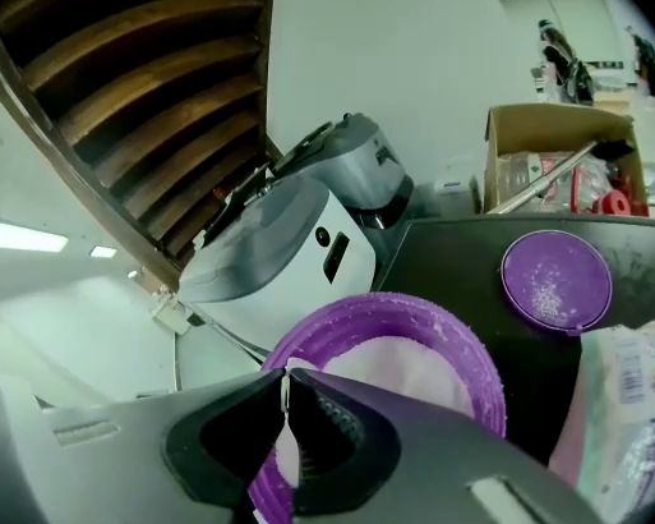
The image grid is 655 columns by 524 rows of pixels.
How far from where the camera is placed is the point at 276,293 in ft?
1.25

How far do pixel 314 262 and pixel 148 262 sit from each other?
130.0 cm

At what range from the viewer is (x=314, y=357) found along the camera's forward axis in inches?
6.77

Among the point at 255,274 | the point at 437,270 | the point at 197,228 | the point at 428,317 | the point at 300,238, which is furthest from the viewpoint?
the point at 197,228

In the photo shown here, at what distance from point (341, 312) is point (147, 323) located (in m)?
4.31

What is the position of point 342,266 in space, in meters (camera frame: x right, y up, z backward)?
(0.041, -0.012, -0.519)

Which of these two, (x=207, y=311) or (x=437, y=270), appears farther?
(x=207, y=311)

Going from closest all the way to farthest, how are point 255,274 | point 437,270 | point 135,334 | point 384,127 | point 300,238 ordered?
point 437,270 → point 255,274 → point 300,238 → point 384,127 → point 135,334

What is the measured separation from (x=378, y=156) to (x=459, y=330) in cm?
95.0

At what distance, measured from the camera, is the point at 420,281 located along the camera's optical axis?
12.71 inches

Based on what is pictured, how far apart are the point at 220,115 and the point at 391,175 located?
1113 mm

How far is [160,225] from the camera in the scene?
39.71 inches

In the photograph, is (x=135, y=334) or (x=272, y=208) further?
(x=135, y=334)

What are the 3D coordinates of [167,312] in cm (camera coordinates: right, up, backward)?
(-335.2, -104.7, -315.4)

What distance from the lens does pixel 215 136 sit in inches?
41.48

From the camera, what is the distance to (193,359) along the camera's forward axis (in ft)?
7.54

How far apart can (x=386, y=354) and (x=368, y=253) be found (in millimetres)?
506

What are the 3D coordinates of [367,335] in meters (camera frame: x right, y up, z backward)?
(0.038, -0.067, -0.173)

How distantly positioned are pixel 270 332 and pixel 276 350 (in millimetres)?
315

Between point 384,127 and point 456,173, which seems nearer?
point 456,173

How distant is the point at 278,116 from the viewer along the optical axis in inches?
48.75

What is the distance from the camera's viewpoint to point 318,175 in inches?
33.39

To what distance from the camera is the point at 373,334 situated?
0.561 ft
